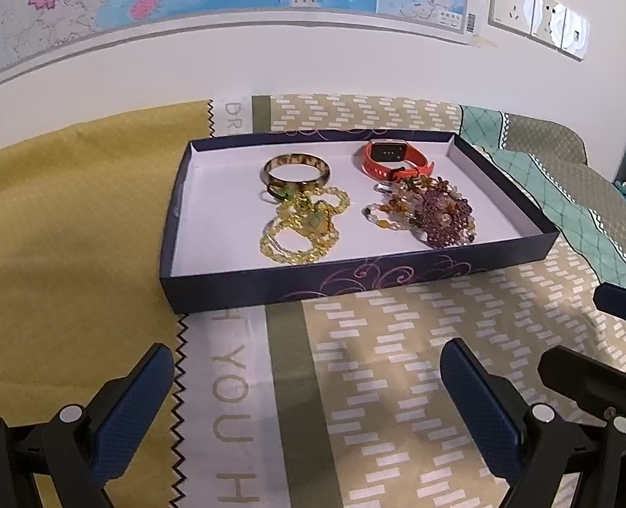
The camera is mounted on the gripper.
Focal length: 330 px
Input: Estimate the camera's range to the orange smartwatch seen at [391, 157]. Use mm. A rough figure will do. Answer in a sentence.
Output: The distance between the lens and the orange smartwatch seen at [391, 157] is 331 mm.
Input: Estimate the camera's range to point [373, 210]. Use mm. A rough figure will do. Answer in a sentence.
Output: The distance between the lens and point [373, 210] is 269 mm.
Input: Estimate the camera's range to the shallow dark blue tray seen at [358, 277]. Use mm. A rough figure will do. Answer in a sentence.
Output: The distance between the lens and the shallow dark blue tray seen at [358, 277] is 195 mm.
Input: Estimate the camera's range to point [285, 453]. Use mm. A rough figure will do. Answer in a sentence.
Output: The distance between the lens and point [285, 453] is 132 mm.
Input: Estimate the camera's range to point [540, 226]. Use mm. A rough figure will do. Answer in a sentence.
Output: The distance between the lens and point [540, 226] is 240 mm.
